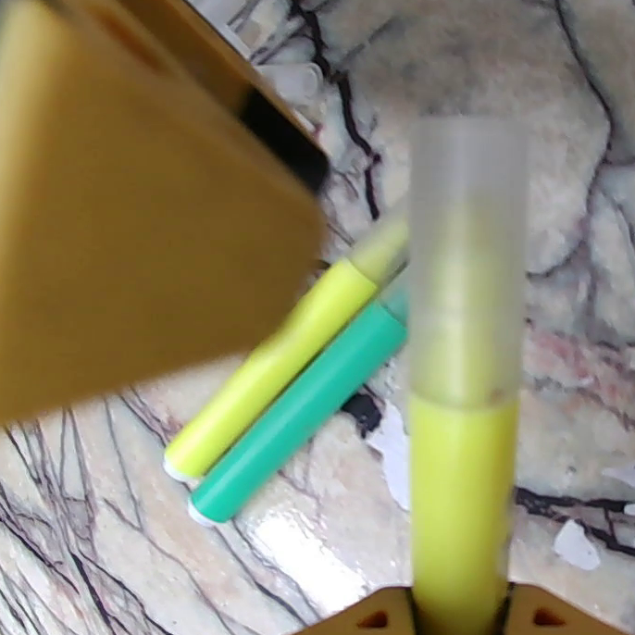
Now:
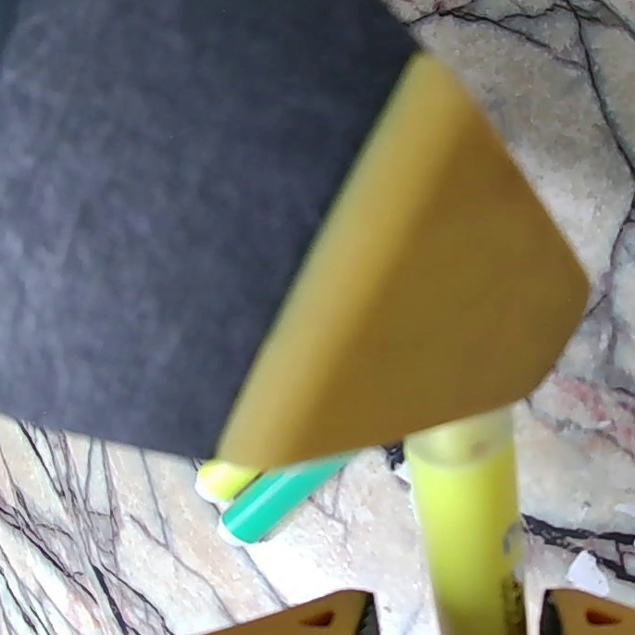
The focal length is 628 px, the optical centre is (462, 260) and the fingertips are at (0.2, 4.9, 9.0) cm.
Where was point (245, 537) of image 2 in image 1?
[215, 516]
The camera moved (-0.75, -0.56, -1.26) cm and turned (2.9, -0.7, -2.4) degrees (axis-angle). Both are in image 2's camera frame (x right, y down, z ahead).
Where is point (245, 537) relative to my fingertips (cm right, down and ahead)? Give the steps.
Match in image 1: (215, 516)
Lens distortion: too large to triangulate
Depth ~ 18.5 cm
Right of the camera ~ -7.3 cm
Down from the camera ~ 9.3 cm
Offset = (right, down, depth) - fingertips = (-7.3, 9.3, 18.5) - (0.2, 4.9, 9.0) = (-7.5, 4.4, 9.5) cm
Would closing now pinch that exact spot? no
